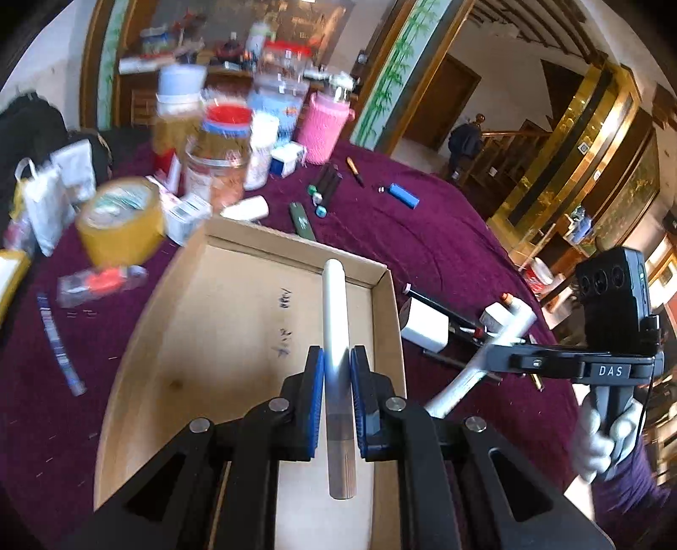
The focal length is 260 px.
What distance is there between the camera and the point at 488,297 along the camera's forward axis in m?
0.425

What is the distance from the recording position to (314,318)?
0.255 metres

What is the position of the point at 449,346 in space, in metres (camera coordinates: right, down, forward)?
(0.146, 0.080, 0.308)

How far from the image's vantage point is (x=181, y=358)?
184mm

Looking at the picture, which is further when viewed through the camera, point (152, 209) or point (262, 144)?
point (262, 144)

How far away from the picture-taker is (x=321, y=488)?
15.7cm

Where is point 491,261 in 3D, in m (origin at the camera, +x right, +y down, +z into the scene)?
(0.360, -0.054, 0.529)

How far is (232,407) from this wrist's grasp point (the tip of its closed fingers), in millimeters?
112

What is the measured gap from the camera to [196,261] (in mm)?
242

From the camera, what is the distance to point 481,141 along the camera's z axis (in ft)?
8.217

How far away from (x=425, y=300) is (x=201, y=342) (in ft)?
0.883

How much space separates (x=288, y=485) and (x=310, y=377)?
5.13 inches

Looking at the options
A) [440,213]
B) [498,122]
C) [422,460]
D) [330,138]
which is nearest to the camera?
[422,460]

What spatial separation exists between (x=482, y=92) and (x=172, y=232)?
18.093ft

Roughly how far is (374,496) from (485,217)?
2.975 meters

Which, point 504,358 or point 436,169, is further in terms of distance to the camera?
point 436,169

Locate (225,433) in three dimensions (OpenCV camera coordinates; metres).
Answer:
(-0.035, 0.047, 0.067)

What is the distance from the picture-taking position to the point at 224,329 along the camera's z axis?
0.215m

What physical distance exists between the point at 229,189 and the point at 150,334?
0.195 m

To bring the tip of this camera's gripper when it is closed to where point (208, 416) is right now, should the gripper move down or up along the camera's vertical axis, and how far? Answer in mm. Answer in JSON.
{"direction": "down", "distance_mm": 67}

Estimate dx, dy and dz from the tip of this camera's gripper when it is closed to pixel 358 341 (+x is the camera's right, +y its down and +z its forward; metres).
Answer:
(0.022, 0.023, 0.128)

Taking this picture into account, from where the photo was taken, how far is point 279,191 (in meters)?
0.393

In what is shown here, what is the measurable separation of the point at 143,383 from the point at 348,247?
0.977 feet

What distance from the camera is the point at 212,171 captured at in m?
0.252

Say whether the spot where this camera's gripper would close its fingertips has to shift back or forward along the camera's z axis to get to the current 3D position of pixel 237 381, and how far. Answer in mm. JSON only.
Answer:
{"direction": "forward", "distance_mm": 61}

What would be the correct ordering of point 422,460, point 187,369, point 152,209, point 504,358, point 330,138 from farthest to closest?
point 330,138, point 152,209, point 187,369, point 504,358, point 422,460

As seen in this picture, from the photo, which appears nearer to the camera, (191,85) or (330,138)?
(191,85)
